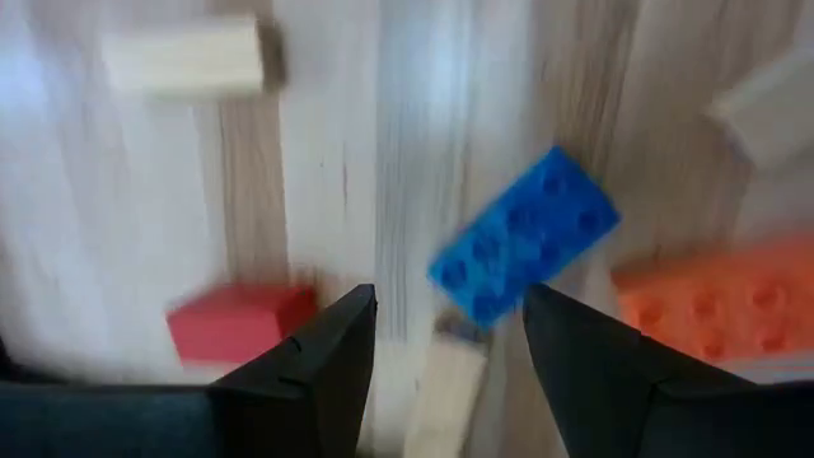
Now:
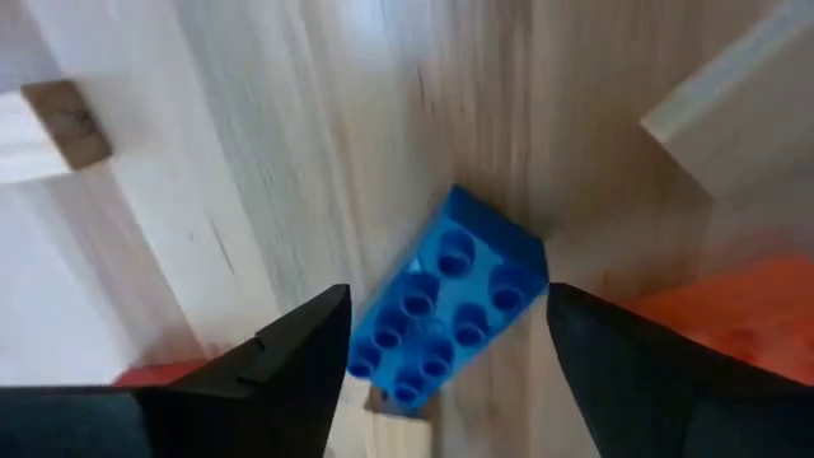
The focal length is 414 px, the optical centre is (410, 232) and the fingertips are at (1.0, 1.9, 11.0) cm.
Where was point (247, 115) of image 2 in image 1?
[405, 70]
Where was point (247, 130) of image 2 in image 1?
[401, 82]
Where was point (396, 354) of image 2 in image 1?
[482, 273]
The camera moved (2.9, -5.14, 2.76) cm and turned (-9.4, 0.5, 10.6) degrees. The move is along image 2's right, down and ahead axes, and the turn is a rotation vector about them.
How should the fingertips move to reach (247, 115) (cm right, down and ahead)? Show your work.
Same point in image 1: (405, 70)
Lens distortion: small
With the camera's turn undone = (405, 70) rotated by (9.4, -0.5, -10.6) degrees = (362, -10)
Disparity in y = -10 − 115 = -125 px
Pixels from centre = -10 − 232 = -242 px
Depth = (focal length × move down − pixels from centre × move ahead) ÷ disparity = (414 × (-5.14) − (-242) × 2.76) ÷ (-125) = (-2127.96 − (-667.92)) ÷ (-125) = -1460.04 ÷ (-125) = 11.7 cm
Right of the camera = (x − centre x) × depth ÷ focal length = (247 − 410) × 11.7 ÷ 414 = -4.6 cm
Down from the camera = (y − centre y) × depth ÷ focal length = (115 − 232) × 11.7 ÷ 414 = -3.3 cm
Offset = (right, down, depth) − fingertips = (-4.6, -3.3, 11.7) − (1.0, 1.9, 11.0) = (-5.6, -5.2, 0.7) cm
Would the fingertips close on that exact spot? no
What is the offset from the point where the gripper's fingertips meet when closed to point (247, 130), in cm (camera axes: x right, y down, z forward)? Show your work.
Same point in image 1: (401, 82)
Lens distortion: small
With the camera's turn undone = (401, 82) rotated by (9.4, -0.5, -10.6) degrees = (360, 5)
Disparity in y = 5 − 130 = -125 px
Pixels from centre = 5 − 232 = -227 px
Depth = (focal length × move down − pixels from centre × move ahead) ÷ disparity = (414 × (-5.14) − (-227) × 2.76) ÷ (-125) = (-2127.96 − (-626.52)) ÷ (-125) = -1501.44 ÷ (-125) = 12.0 cm
Right of the camera = (x − centre x) × depth ÷ focal length = (247 − 410) × 12.0 ÷ 414 = -4.7 cm
Down from the camera = (y − centre y) × depth ÷ focal length = (130 − 232) × 12.0 ÷ 414 = -3.0 cm
Offset = (right, down, depth) − fingertips = (-4.7, -3.0, 12.0) − (1.0, 1.9, 11.0) = (-5.7, -4.9, 1.0) cm
Would the fingertips close on that exact spot? no
